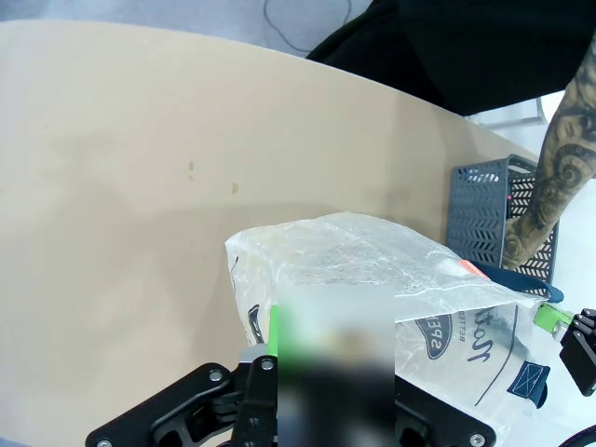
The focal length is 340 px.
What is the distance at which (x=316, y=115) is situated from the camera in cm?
32.8

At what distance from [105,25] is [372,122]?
0.298 metres

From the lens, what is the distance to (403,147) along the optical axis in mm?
382

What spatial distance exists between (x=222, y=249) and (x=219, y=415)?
0.688 feet

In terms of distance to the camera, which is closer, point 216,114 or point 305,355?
point 305,355

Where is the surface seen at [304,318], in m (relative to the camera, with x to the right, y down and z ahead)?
(0.000, 0.021, 0.091)

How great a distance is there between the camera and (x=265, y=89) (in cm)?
30.1

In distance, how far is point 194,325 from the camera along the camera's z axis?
0.289 m

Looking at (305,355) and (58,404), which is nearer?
(305,355)

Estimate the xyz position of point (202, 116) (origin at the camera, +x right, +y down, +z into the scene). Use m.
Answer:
(-0.092, -0.112, 0.278)

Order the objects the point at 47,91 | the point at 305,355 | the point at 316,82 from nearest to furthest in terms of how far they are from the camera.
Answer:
the point at 305,355 < the point at 47,91 < the point at 316,82

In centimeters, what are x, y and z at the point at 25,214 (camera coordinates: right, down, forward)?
(-23.4, -2.3, 21.3)

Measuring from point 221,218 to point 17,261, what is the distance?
193mm

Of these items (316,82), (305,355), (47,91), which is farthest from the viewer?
(316,82)

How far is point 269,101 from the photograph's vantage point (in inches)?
11.98

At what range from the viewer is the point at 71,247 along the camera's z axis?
9.24 inches

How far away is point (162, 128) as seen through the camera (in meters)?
0.263

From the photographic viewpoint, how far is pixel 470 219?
0.386 meters

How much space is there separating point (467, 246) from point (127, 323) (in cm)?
38.8

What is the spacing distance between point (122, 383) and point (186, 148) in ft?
0.732

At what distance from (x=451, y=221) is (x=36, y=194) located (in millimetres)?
463

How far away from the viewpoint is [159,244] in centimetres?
27.1

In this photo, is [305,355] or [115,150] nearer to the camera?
[305,355]
